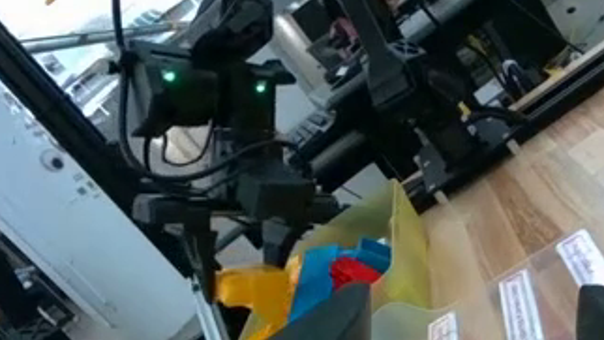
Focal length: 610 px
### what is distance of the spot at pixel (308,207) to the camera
The camera is 56.3 centimetres from the spot at pixel (308,207).

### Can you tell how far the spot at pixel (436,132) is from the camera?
Looks like 73.7 centimetres.

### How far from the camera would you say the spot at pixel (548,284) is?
31.2 centimetres from the camera.

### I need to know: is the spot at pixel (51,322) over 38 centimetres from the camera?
yes

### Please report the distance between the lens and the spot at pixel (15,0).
Its depth is about 466.2 centimetres.

